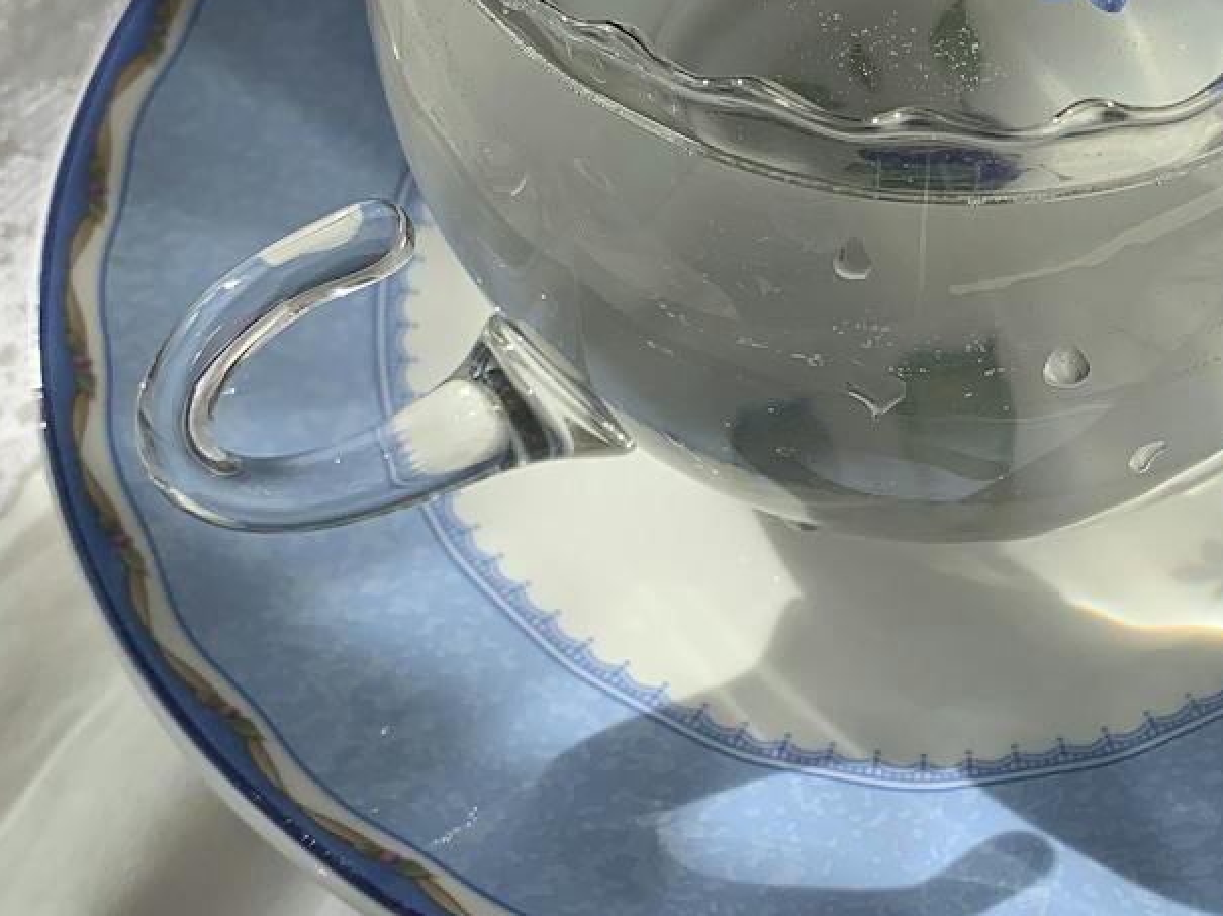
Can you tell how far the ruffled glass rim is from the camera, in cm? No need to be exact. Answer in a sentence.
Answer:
The range from the camera to the ruffled glass rim is 29 centimeters.
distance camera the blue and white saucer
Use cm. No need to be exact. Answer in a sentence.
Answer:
The blue and white saucer sits 34 centimeters from the camera.
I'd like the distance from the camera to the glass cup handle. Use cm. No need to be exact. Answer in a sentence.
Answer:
The glass cup handle has a depth from the camera of 32 centimeters.
